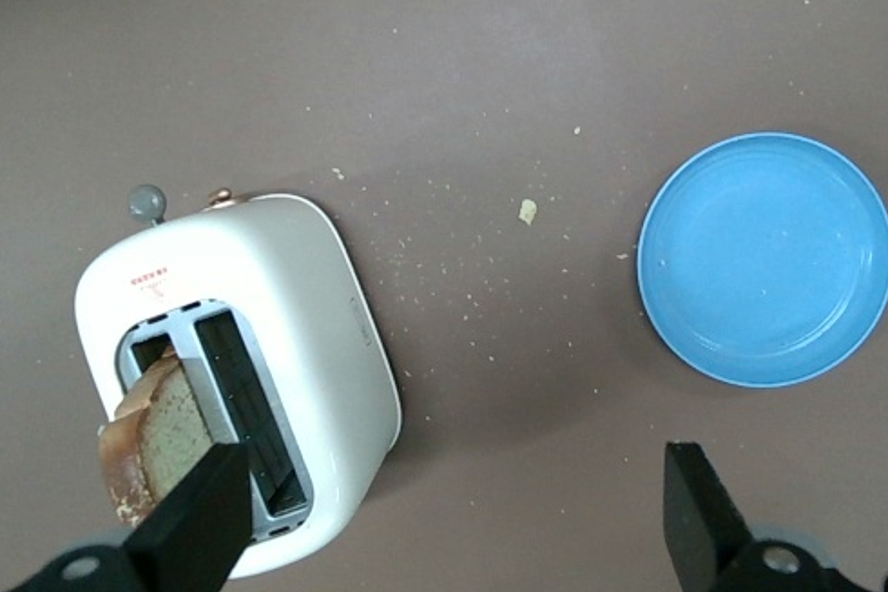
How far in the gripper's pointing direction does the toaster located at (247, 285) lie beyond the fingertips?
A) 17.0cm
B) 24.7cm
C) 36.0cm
B) 24.7cm

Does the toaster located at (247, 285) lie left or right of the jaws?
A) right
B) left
B) left

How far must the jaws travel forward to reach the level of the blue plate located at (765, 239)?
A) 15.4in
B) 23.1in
A) 15.4in

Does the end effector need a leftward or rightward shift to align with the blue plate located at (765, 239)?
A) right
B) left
A) right

